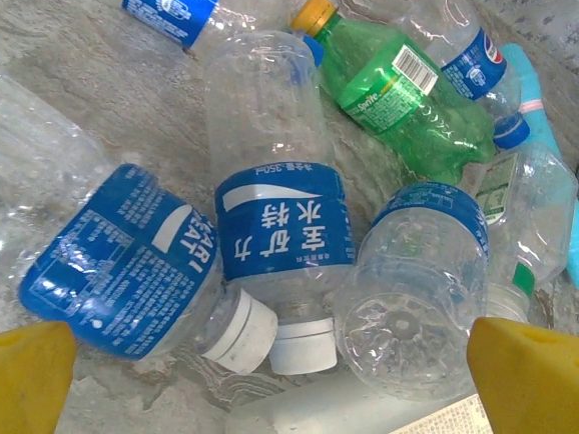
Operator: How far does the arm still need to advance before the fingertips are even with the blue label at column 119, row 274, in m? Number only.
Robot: 0.033
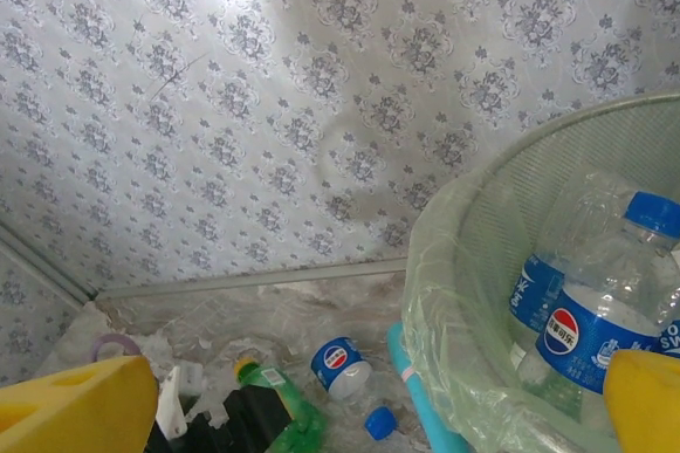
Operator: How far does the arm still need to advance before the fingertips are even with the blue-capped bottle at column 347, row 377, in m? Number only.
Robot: 0.300
